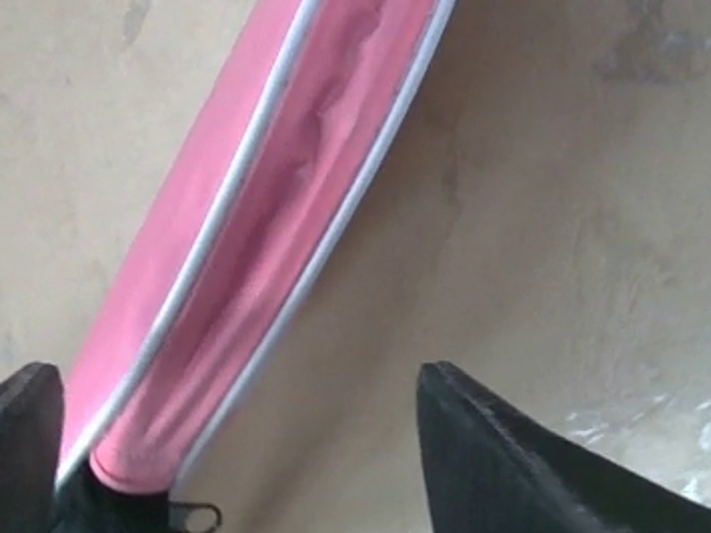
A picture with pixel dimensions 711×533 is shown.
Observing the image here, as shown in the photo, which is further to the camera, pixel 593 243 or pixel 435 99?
pixel 435 99

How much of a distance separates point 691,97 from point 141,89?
10.07 inches

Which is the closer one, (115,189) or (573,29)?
(573,29)

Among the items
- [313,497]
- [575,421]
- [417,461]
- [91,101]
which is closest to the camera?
[575,421]

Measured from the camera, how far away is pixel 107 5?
43.0 centimetres

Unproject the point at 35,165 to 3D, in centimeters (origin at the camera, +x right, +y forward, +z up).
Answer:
(-18.6, 48.8, 5.9)

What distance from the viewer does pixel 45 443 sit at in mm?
129

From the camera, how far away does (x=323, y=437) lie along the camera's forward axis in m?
0.399

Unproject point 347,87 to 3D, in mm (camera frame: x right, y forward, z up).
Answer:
(-2, 185, 37)

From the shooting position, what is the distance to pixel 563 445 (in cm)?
10.8

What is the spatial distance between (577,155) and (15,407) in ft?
0.781

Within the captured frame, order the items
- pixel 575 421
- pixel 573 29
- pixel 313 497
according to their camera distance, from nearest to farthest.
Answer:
pixel 573 29
pixel 575 421
pixel 313 497

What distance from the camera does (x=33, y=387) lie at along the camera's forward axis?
0.123 m

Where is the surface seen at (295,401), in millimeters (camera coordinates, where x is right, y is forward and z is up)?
(-29, 405, -63)

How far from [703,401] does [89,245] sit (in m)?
0.319

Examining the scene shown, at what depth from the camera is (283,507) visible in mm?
422

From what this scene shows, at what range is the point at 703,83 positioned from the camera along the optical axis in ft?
0.932

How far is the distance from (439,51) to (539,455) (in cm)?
25.0

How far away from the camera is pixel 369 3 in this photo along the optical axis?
7.20 inches

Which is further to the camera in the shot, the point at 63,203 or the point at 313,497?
the point at 63,203

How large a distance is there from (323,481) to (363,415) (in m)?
0.044

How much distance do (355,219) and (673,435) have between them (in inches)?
5.71

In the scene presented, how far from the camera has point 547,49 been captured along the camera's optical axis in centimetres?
31.0
